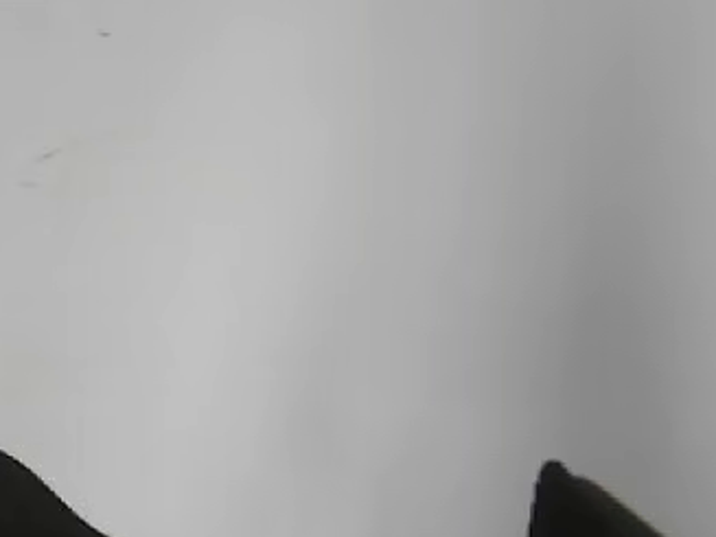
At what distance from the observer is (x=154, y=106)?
353 mm

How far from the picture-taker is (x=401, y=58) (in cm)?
35.8

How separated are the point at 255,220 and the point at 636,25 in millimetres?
136

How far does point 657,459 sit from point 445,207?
9.9 centimetres

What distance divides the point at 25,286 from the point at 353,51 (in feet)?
0.431

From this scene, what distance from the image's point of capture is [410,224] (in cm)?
34.3

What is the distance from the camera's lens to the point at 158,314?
0.335 metres

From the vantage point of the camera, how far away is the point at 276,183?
347 millimetres

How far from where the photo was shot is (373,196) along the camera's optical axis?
1.133ft

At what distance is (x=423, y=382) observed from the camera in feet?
1.082

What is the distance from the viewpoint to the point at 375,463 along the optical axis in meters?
0.323

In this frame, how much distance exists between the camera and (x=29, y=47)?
1.178ft

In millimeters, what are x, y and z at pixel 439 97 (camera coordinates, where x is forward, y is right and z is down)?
(354, 26, -55)

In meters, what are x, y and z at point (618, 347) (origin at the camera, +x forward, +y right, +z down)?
(0.333, 0.078, 0.024)

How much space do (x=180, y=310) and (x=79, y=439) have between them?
0.051 meters

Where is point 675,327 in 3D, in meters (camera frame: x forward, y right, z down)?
(0.334, 0.095, 0.018)

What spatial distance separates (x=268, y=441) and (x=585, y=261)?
112 millimetres
